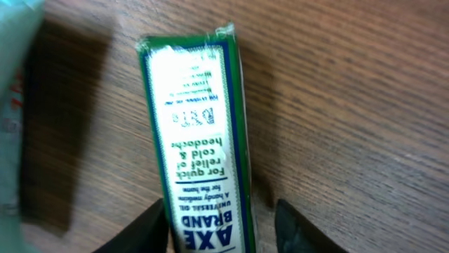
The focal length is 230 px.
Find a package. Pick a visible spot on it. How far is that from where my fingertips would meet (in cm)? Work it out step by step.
Where the fingertips would meet: pixel (221, 209), depth ≈ 9.5 cm
Package: pixel (191, 63), depth ≈ 6.7 cm
Forward = object depth - fingertip depth = 6.7 - 9.5 = -2.8 cm
Right of the fingertips ≈ -0.9 cm
Down from the fingertips ≈ -5.3 cm
Straight-line distance = √(forward² + right² + down²) = √((-2.8)² + (-0.9)² + (-5.3)²) = 6.1 cm
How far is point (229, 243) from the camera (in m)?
0.077
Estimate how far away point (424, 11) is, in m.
0.083
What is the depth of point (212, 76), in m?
0.068
